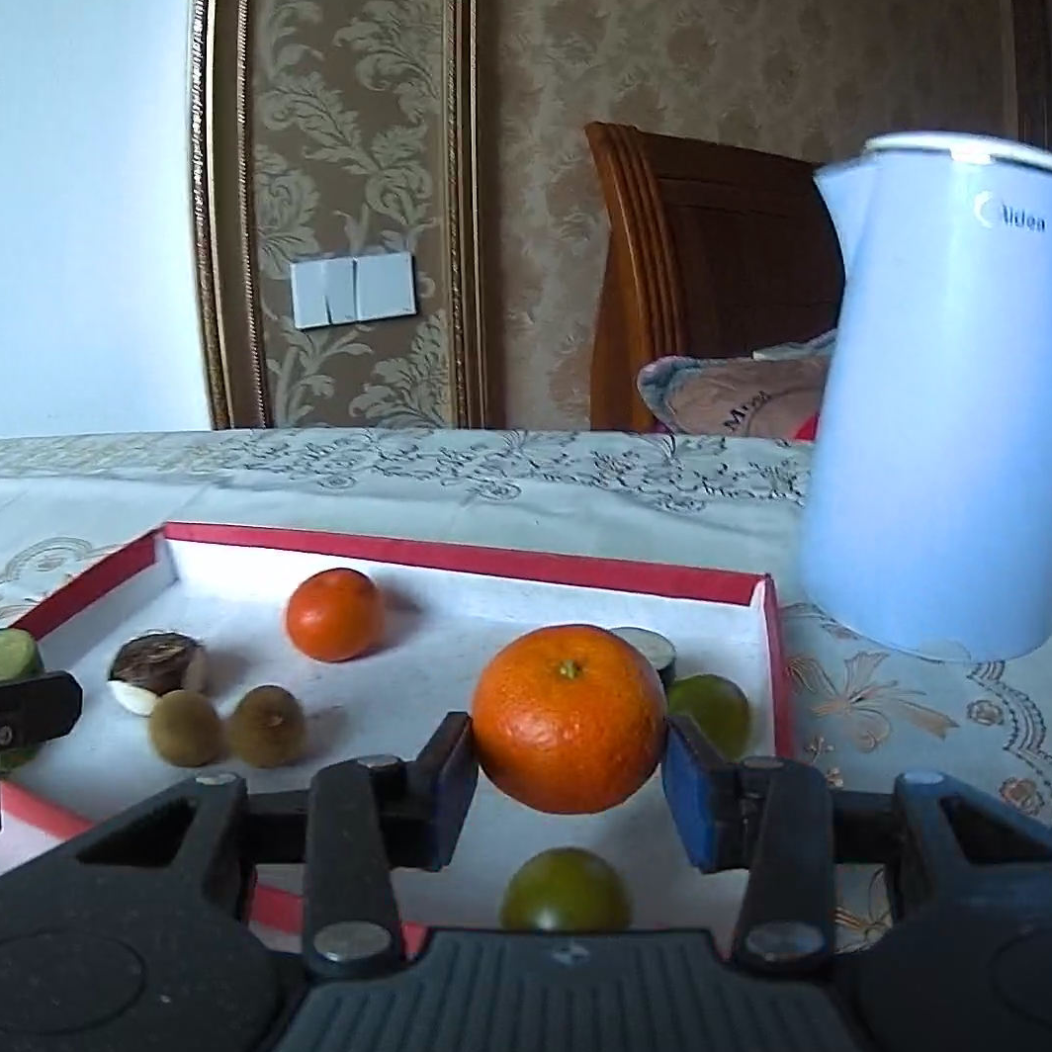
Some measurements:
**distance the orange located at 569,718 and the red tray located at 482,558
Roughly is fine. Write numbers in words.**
Twenty-one centimetres.

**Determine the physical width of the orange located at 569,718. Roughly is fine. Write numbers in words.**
Four centimetres.

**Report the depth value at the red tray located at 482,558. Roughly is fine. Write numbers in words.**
Thirty-four centimetres.

